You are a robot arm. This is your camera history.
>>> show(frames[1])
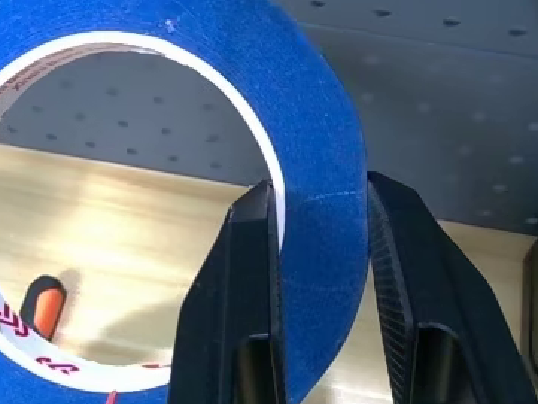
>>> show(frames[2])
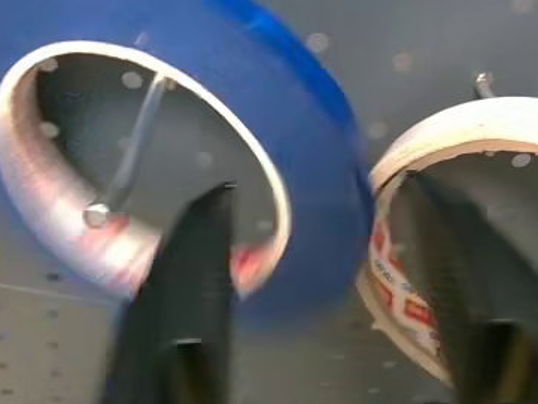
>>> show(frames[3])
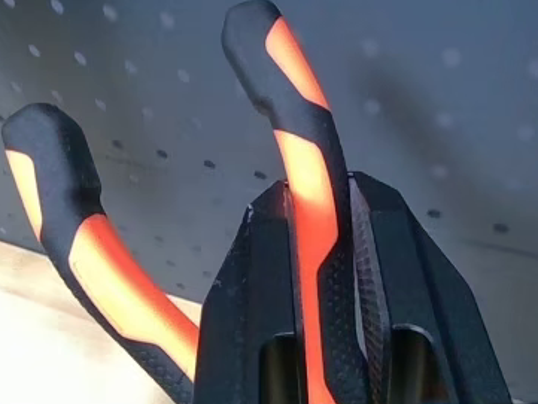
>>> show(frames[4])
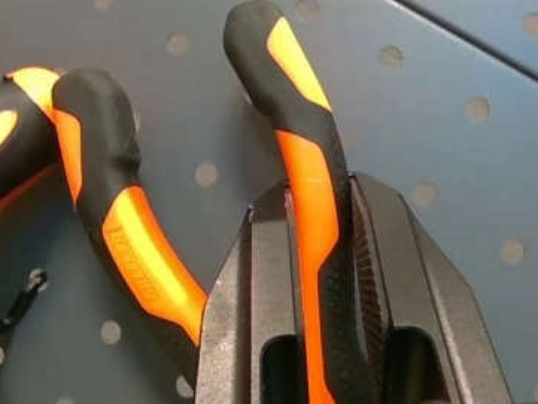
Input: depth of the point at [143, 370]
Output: 172 millimetres
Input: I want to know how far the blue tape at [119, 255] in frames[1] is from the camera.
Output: 315 millimetres
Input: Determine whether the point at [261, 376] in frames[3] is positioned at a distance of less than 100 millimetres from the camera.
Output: Yes
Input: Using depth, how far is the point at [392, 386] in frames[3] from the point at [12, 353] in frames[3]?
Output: 322 millimetres
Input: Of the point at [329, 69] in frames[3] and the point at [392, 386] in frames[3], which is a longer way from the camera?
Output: The point at [329, 69] in frames[3]
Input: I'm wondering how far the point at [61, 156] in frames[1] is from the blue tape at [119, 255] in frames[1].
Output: 74 millimetres
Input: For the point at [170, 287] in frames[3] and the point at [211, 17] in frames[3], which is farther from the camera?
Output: The point at [170, 287] in frames[3]
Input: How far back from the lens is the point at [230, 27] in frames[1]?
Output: 125 millimetres
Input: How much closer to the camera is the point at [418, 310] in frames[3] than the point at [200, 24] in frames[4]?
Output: 75 millimetres
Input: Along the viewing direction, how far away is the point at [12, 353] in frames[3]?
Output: 356 millimetres
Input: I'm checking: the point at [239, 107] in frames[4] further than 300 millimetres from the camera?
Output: No
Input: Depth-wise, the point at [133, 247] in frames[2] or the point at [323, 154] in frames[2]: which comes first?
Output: The point at [323, 154] in frames[2]
